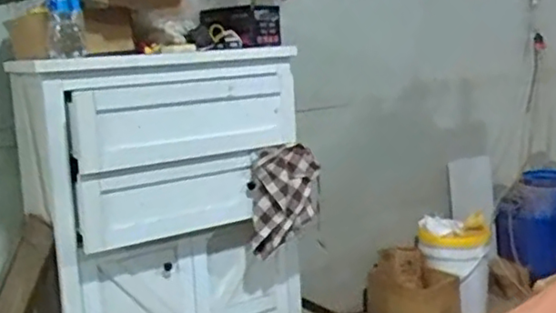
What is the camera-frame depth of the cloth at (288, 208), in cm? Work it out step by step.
Edges: (261, 149), (268, 256)
Actual size across the line of sight: about 31.9 cm
Apparent size = sqrt((268 - 261)^2 + (256 - 149)^2) = 107 px
Focal length: about 640 px
Depth = focal length * actual size / apparent size = 640 * 31.9 / 107 = 190.8 cm
